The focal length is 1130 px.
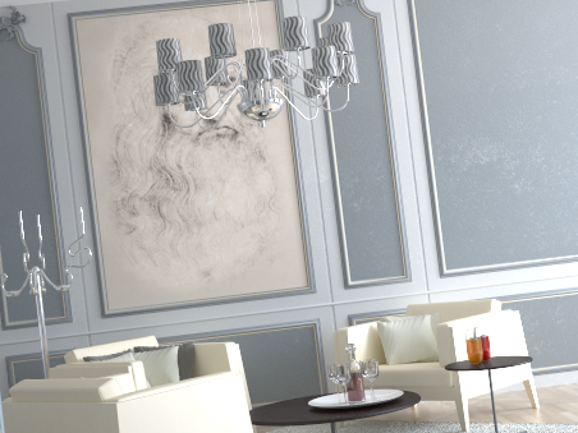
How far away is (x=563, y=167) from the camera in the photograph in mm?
6964

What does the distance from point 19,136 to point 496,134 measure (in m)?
2.89

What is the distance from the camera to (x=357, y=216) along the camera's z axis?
6885mm

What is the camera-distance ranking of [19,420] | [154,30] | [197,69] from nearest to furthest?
[19,420], [197,69], [154,30]

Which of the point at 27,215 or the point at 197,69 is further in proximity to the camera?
the point at 27,215

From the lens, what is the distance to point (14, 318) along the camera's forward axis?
6760mm

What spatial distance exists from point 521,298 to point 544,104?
1.21 meters

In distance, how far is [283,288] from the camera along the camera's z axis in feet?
22.5

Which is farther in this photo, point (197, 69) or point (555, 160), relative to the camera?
point (555, 160)

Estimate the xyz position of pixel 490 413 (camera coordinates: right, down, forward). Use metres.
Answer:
(1.11, 1.08, 6.20)

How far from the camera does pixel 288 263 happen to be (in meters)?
6.86

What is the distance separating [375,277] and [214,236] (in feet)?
3.31

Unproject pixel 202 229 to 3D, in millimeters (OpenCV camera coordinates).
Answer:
(-519, 77, 6835)

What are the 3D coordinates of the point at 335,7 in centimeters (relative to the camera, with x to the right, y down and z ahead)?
(29, -128, 692)

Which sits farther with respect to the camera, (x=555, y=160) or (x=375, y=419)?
(x=555, y=160)

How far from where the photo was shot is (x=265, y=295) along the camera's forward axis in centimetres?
683

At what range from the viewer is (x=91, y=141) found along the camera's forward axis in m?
6.82

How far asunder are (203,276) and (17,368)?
4.04ft

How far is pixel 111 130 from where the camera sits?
6.83m

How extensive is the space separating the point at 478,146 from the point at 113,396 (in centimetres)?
341

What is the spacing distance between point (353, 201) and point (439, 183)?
1.76ft

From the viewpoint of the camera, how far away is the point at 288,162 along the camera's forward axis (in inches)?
271

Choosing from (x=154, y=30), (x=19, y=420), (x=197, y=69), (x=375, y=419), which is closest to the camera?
(x=19, y=420)
